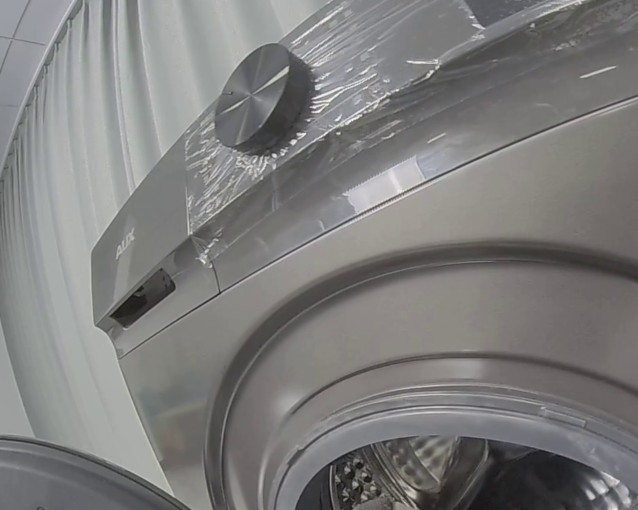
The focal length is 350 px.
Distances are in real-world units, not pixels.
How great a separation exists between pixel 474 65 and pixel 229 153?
141 mm

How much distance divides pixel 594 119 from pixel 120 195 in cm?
144.2

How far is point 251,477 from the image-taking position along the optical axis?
24.5 centimetres

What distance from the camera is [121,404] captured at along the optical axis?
4.572 feet

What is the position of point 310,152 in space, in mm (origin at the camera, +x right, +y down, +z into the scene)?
(-5, -50, 172)

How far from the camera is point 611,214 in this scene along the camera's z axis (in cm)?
10.4

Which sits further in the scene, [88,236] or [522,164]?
[88,236]

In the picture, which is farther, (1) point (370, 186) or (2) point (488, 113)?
(1) point (370, 186)

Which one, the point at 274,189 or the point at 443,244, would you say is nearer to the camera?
the point at 443,244

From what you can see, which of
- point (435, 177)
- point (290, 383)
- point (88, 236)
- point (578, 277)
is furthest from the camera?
point (88, 236)

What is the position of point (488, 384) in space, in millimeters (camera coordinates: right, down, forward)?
(77, 58, 140)

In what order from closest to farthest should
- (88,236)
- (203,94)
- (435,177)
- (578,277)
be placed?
(578,277)
(435,177)
(203,94)
(88,236)

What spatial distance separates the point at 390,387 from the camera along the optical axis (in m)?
0.17

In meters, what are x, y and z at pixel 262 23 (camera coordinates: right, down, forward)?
(-0.173, -0.644, 0.918)

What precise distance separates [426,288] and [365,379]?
63mm

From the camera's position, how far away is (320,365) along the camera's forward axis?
0.645ft

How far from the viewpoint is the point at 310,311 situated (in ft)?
0.64

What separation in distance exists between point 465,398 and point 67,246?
6.428ft

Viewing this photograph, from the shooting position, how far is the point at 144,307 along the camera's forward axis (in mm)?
297

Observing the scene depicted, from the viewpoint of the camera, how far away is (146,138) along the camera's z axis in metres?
1.17

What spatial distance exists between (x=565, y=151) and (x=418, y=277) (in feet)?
0.27

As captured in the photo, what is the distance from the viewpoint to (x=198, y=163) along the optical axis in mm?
233

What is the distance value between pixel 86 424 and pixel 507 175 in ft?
7.45
